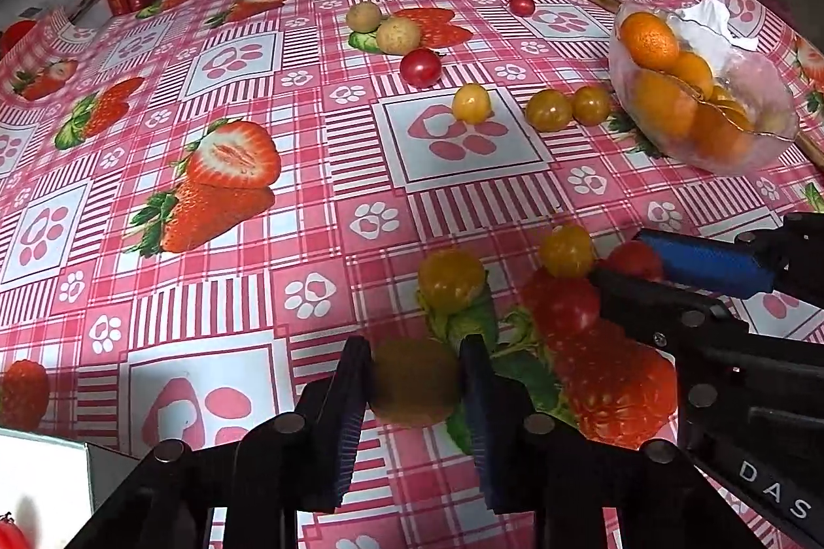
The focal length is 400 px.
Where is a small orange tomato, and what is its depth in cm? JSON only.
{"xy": [547, 110], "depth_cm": 18.1}
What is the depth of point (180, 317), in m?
0.136
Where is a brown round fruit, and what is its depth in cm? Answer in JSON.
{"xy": [412, 373], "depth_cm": 10.5}
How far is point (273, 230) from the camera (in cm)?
16.0
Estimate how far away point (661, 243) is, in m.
0.132
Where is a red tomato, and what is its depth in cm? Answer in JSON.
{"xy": [420, 66], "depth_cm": 20.0}
